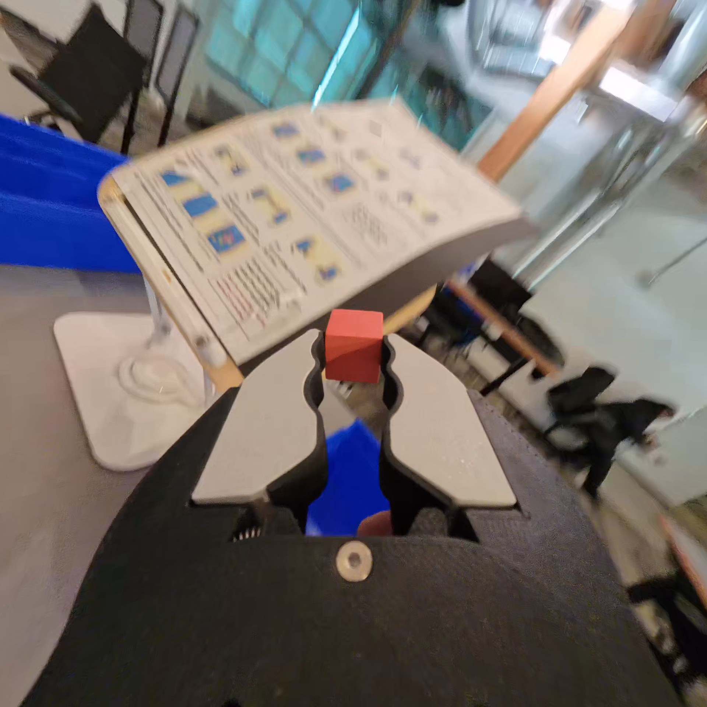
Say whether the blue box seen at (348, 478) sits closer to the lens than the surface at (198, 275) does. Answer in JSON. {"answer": false}
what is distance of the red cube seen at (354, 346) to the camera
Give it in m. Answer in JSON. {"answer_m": 0.127}
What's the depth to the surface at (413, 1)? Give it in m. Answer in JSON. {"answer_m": 1.359}
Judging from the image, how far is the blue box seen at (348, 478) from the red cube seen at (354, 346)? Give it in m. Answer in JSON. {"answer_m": 0.339}
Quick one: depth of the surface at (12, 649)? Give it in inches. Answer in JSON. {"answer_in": 7.6}
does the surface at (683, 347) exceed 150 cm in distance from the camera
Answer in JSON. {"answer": true}
